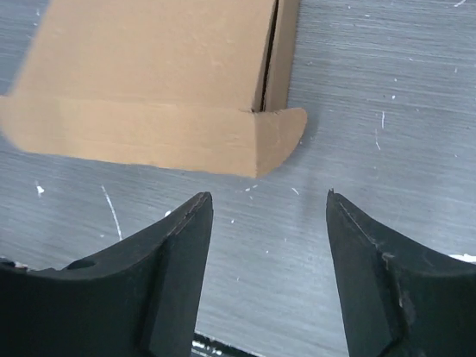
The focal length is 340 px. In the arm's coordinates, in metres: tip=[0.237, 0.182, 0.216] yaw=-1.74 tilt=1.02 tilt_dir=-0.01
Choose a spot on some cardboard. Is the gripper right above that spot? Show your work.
Cardboard: at (158, 63)
Going straight down, the gripper lands at: (319, 199)
Error right in the image ≈ -0.137 m
Error up in the image ≈ 0.126 m
Image right, in the arm's axes = (cos(yaw), sin(yaw)) = (cos(-1.74), sin(-1.74)) = (-0.168, -0.986)
Image up, in the arm's axes = (-sin(yaw), cos(yaw)) = (0.986, -0.168)
Move = error right × image right + error up × image up = -0.137 × (-0.168, -0.986) + 0.126 × (0.986, -0.168) = (0.147, 0.114) m
Target = tip + move = (0.237, 0.182) + (0.147, 0.114) = (0.384, 0.296) m
Length of the move = √(0.147² + 0.114²) = 0.186 m
Lined up (within 0.02 m)? 0.186 ≥ 0.02, so no
